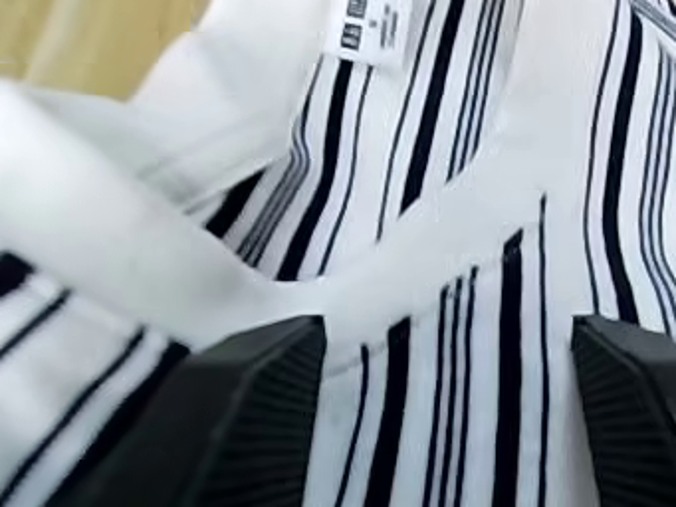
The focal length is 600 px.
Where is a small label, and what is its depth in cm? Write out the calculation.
Position in the image: (369, 10)
Opposite edges: (332, 17), (406, 29)
Apparent size = sqrt((406 - 332)^2 + (29 - 17)^2) = 75 px
Actual size: about 2.0 cm
Depth = focal length * actual size / apparent size = 600 * 2.0 / 75 = 16.0 cm
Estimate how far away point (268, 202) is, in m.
0.126
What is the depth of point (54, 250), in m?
0.090
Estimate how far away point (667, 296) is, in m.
0.149
